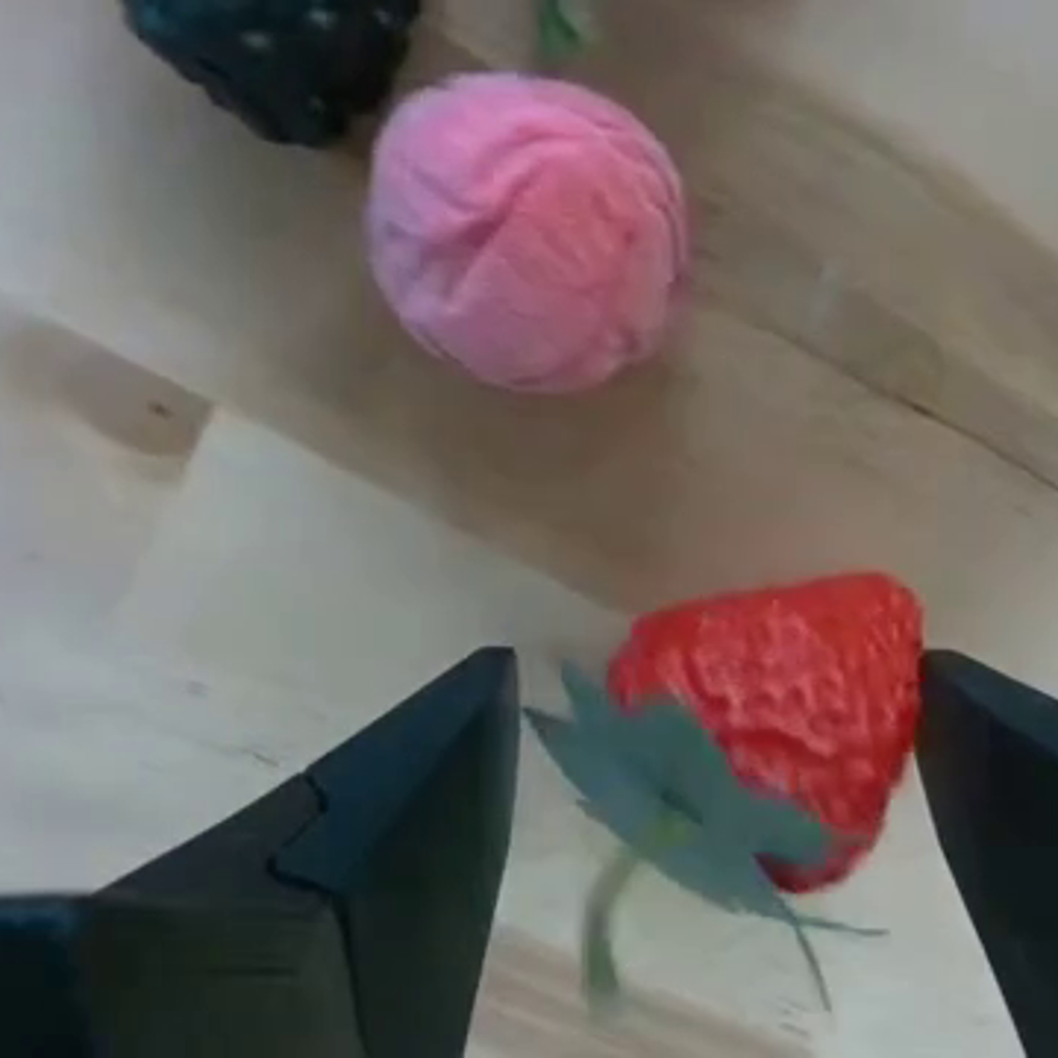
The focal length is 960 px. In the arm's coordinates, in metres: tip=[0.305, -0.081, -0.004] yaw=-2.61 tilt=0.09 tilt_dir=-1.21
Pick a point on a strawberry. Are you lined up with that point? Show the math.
Strawberry: at (777, 721)
Where the gripper would land: (748, 694)
Offset right in the image ≈ 0.002 m
Offset up in the image ≈ 0.001 m
Image right, in the arm's axes = (cos(yaw), sin(yaw)) = (cos(-2.61), sin(-2.61)) = (-0.862, -0.507)
Image up, in the arm's axes = (-sin(yaw), cos(yaw)) = (0.507, -0.862)
Move = offset right × image right + offset up × image up = 0.002 × (-0.862, -0.507) + 0.001 × (0.507, -0.862) = (-0.001, -0.002) m
Target = tip + move = (0.305, -0.081) + (-0.001, -0.002) = (0.304, -0.083) m
Distance to move = √((-0.001)² + (-0.002)²) = 0.002 m
Lined up (within 0.02 m)? 0.002 < 0.02, so yes
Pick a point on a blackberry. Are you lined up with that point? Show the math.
Blackberry: at (274, 45)
Where the gripper would land: (748, 694)
Offset right in the image ≈ -0.041 m
Offset up in the image ≈ 0.064 m
Image right, in the arm's axes = (cos(yaw), sin(yaw)) = (cos(-2.61), sin(-2.61)) = (-0.862, -0.507)
Image up, in the arm's axes = (-sin(yaw), cos(yaw)) = (0.507, -0.862)
Move = offset right × image right + offset up × image up = -0.041 × (-0.862, -0.507) + 0.064 × (0.507, -0.862) = (0.068, -0.034) m
Target = tip + move = (0.305, -0.081) + (0.068, -0.034) = (0.373, -0.115) m
Distance to move = √(0.068² + (-0.034)²) = 0.076 m
Lined up (within 0.02 m)? 0.076 ≥ 0.02, so no
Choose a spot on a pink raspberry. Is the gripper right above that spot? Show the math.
Pink raspberry: at (524, 227)
Where the gripper would land: (748, 694)
Offset right in the image ≈ -0.021 m
Offset up in the image ≈ 0.049 m
Image right, in the arm's axes = (cos(yaw), sin(yaw)) = (cos(-2.61), sin(-2.61)) = (-0.862, -0.507)
Image up, in the arm's axes = (-sin(yaw), cos(yaw)) = (0.507, -0.862)
Move = offset right × image right + offset up × image up = -0.021 × (-0.862, -0.507) + 0.049 × (0.507, -0.862) = (0.043, -0.032) m
Target = tip + move = (0.305, -0.081) + (0.043, -0.032) = (0.348, -0.113) m
Distance to move = √(0.043² + (-0.032)²) = 0.054 m
Lined up (within 0.02 m)? 0.054 ≥ 0.02, so no
